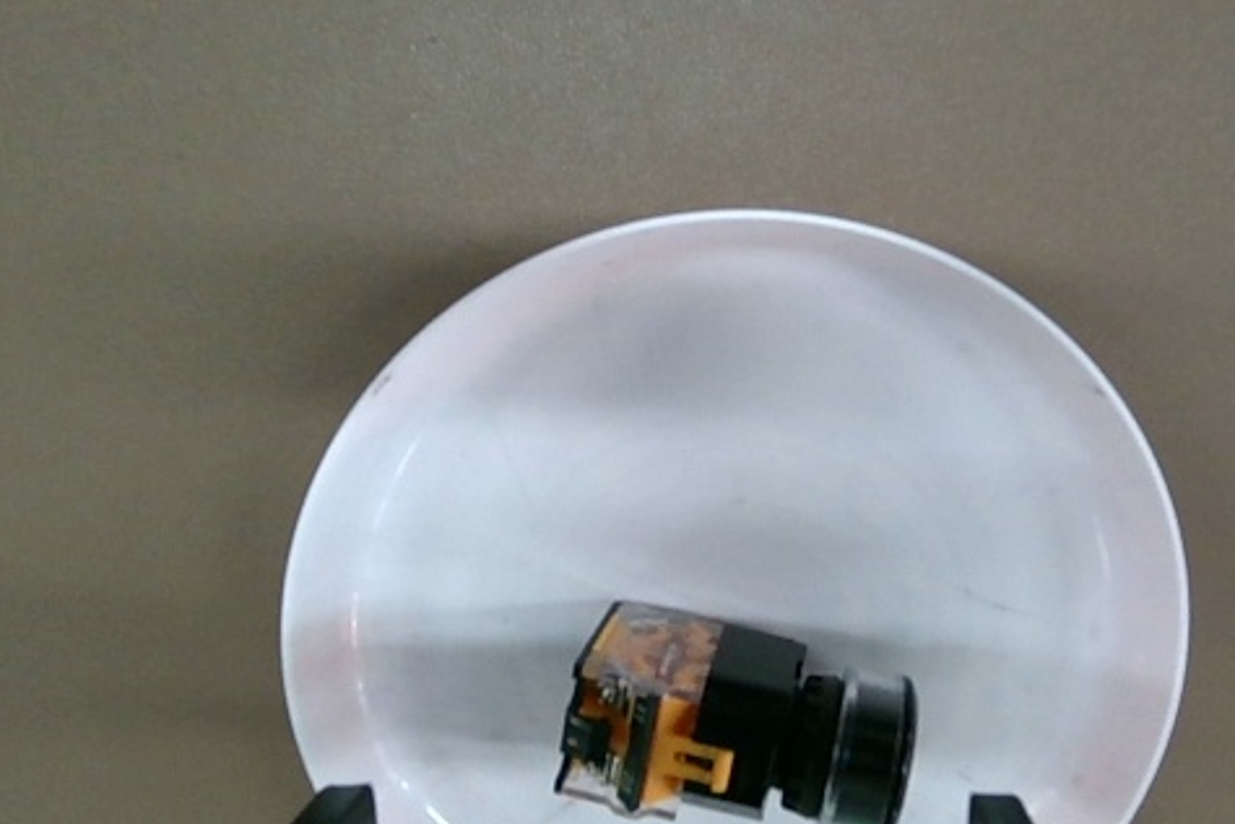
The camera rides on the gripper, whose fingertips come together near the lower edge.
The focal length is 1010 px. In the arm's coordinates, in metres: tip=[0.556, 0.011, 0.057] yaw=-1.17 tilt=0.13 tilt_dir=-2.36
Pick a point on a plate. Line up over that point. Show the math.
Plate: at (783, 422)
Going straight down, the gripper lands at: (681, 739)
Error right in the image ≈ 0.023 m
Error up in the image ≈ 0.053 m
Image right, in the arm's axes = (cos(yaw), sin(yaw)) = (cos(-1.17), sin(-1.17)) = (0.390, -0.921)
Image up, in the arm's axes = (-sin(yaw), cos(yaw)) = (0.921, 0.390)
Move = error right × image right + error up × image up = 0.023 × (0.390, -0.921) + 0.053 × (0.921, 0.390) = (0.058, -0.001) m
Goal = tip + move = (0.556, 0.011) + (0.058, -0.001) = (0.614, 0.010) m
Distance to move = √(0.058² + (-0.001)²) = 0.058 m
Lined up before moving (within 0.02 m)? 0.058 ≥ 0.02, so no
